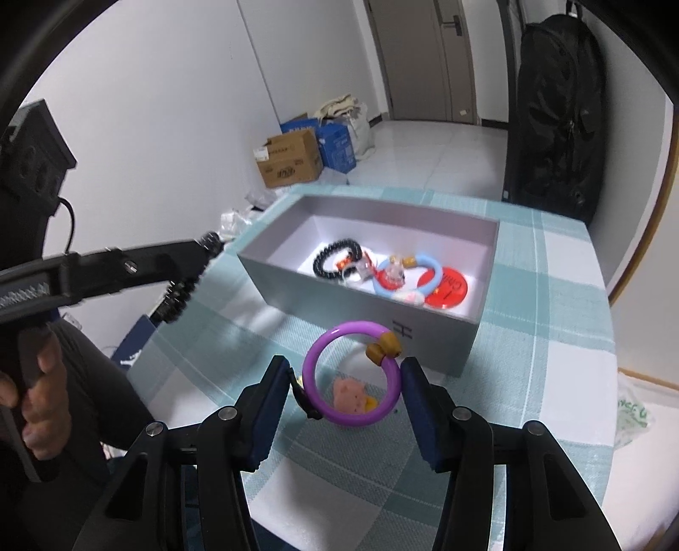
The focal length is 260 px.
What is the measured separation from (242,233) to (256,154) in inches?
35.58

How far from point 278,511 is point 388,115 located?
273.1cm

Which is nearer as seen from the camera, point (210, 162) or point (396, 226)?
point (396, 226)

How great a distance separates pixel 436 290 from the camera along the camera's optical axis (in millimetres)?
197

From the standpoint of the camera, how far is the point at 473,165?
3.988 feet

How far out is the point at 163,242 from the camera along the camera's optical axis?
33.10 inches

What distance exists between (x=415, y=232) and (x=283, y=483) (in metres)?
0.211

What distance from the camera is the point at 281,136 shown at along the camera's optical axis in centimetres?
106.2

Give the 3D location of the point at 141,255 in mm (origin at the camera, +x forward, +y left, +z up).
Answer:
(88, 90, 17)

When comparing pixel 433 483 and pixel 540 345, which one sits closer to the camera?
pixel 433 483

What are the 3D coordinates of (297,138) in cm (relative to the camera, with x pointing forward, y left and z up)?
(95.8, 20.6, 66.4)

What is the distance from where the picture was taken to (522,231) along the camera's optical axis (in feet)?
0.761

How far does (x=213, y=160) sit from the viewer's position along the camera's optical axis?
917mm

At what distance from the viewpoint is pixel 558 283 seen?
0.584ft

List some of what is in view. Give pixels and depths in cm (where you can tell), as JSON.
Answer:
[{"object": "counter", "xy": [552, 382], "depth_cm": 13.0}, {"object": "pink charm", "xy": [348, 396], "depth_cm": 14.3}, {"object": "purple ring bracelet", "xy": [352, 373]}, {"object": "blue bracelet", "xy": [408, 276]}]

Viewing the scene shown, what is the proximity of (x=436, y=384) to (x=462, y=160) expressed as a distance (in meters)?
1.519

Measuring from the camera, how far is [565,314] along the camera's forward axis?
158 mm

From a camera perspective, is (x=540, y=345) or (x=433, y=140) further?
(x=433, y=140)
